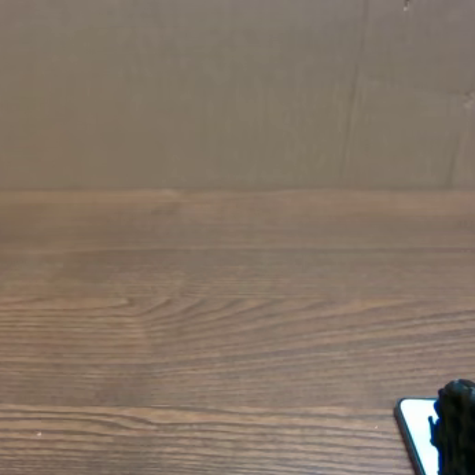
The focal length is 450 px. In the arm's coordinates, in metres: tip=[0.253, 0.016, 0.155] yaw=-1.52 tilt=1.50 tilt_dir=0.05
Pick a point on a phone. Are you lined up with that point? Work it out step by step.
Phone: at (422, 412)
Spot straight below the gripper: below the image
Offset right in the image: about 0.046 m
Offset up in the image: about -0.004 m
Image right, in the arm's axes = (cos(yaw), sin(yaw)) = (cos(-1.52), sin(-1.52)) = (0.051, -0.999)
Image up, in the arm's axes = (-sin(yaw), cos(yaw)) = (0.999, 0.051)
Move = offset right * image right + offset up * image up = 0.046 * (0.051, -0.999) + (-0.004) * (0.999, 0.051) = (-0.002, -0.046) m
Target = tip + move = (0.253, 0.016) + (-0.002, -0.046) = (0.251, -0.030) m
Length of the move = sqrt((-0.002)^2 + (-0.046)^2) = 0.046 m
Lined up (within 0.02 m)? 0.046 >= 0.02, so no
